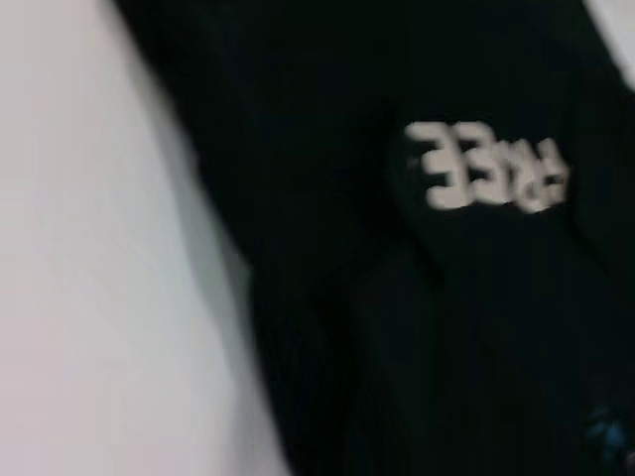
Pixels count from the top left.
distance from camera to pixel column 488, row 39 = 17 inches
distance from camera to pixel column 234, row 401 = 9 inches
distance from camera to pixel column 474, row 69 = 16 inches
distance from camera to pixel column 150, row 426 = 8 inches
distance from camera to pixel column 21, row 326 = 8 inches
